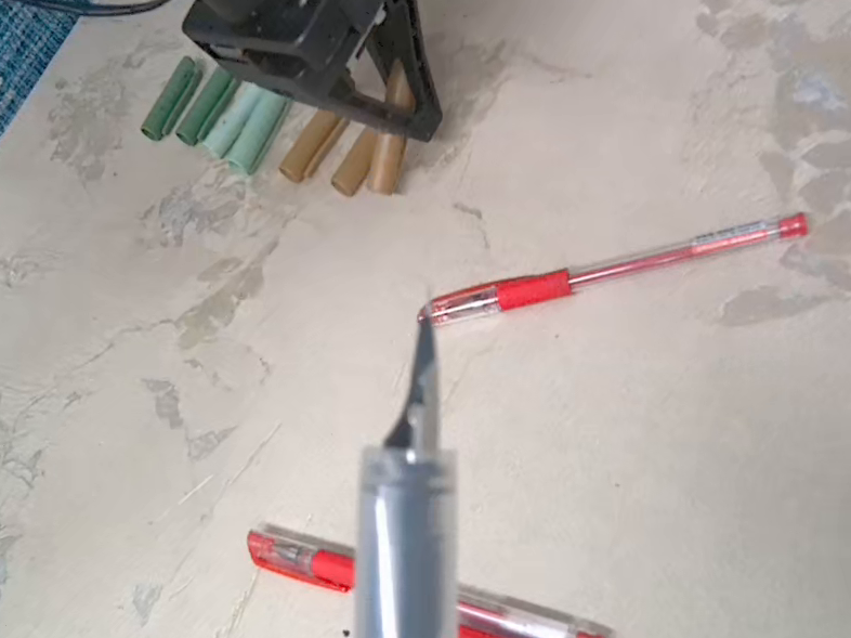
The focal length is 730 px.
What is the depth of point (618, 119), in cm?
32.2
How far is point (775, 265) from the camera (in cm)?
26.5
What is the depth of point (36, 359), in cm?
44.2
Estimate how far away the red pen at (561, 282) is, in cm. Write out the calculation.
Actual size ≈ 14.9 cm
Opposite edges: (421, 314), (808, 226)
Apparent size = √((808 - 421)² + (314 - 226)²) = 397 px
Depth = focal length × actual size / apparent size = 730 × 14.9 / 397 = 27.4 cm
